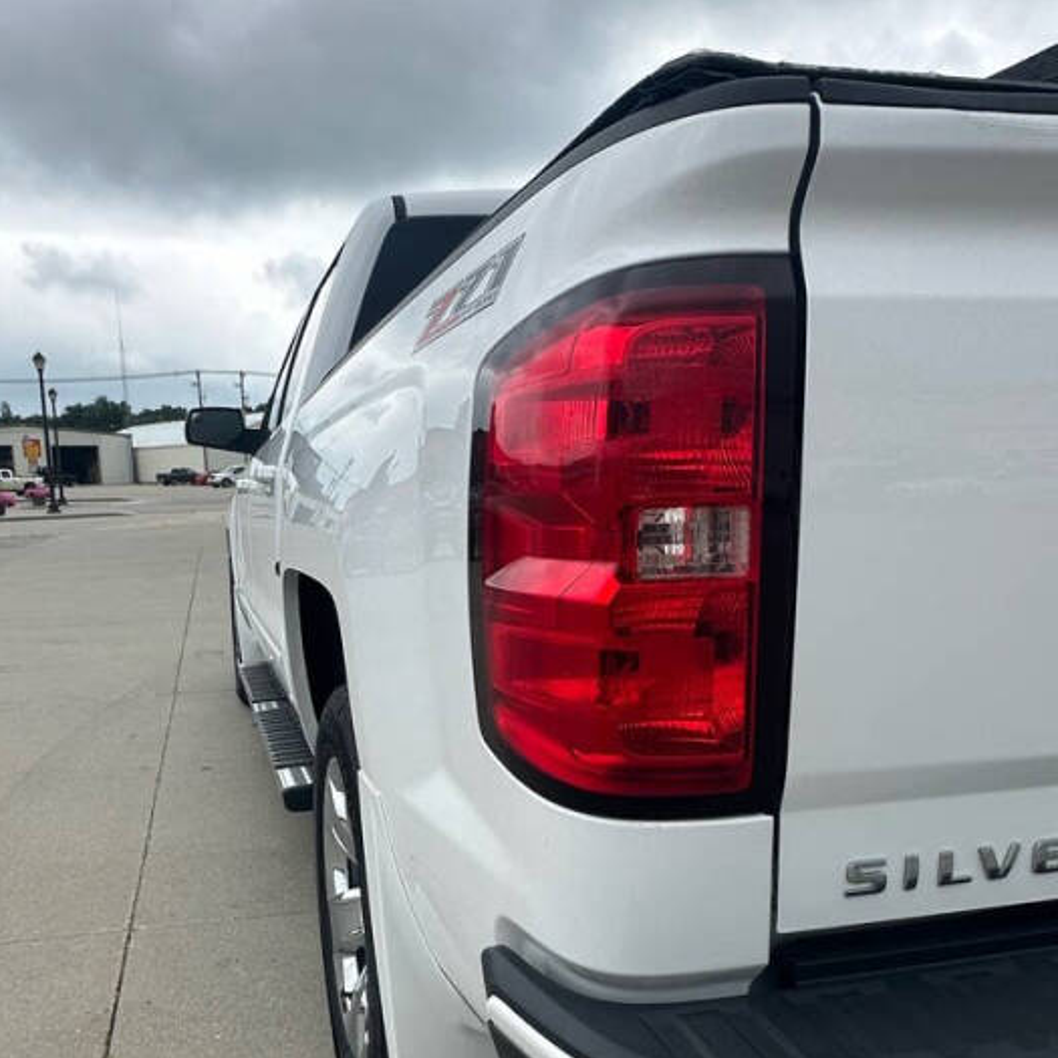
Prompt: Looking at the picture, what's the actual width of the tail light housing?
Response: 0.28 m

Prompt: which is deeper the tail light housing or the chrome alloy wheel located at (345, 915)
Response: the chrome alloy wheel

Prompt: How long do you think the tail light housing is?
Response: 0.49 m

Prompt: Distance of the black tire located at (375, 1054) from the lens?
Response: 2.07 m

